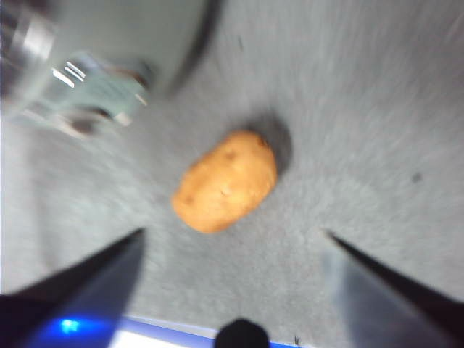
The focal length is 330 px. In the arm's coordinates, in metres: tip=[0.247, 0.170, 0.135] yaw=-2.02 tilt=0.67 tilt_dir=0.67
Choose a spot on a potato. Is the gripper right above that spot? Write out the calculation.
Potato: pixel (233, 177)
Spot straight below the gripper: (341, 194)
Offset right in the picture ~ -0.061 m
Offset up in the picture ~ 0.013 m
Picture right, in the arm's axes = (cos(yaw), sin(yaw)) = (cos(-2.02), sin(-2.02)) = (-0.434, -0.901)
Picture up, in the arm's axes = (-sin(yaw), cos(yaw)) = (0.901, -0.434)
Move = offset right * picture right + offset up * picture up = -0.061 * (-0.434, -0.901) + 0.013 * (0.901, -0.434) = (0.038, 0.049) m
New position = tip + move = (0.247, 0.170) + (0.038, 0.049) = (0.285, 0.219) m
Length of the move = sqrt(0.038**2 + 0.049**2) = 0.062 m
Lined up (within 0.02 m)? 0.062 >= 0.02, so no
